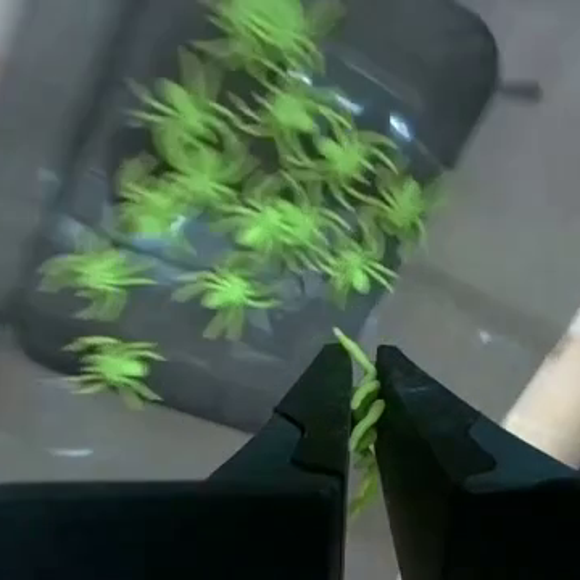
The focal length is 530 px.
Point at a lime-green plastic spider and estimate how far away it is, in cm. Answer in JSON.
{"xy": [187, 120], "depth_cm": 16.4}
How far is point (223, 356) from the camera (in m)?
0.199
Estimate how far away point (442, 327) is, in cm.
21.4
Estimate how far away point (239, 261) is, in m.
0.183
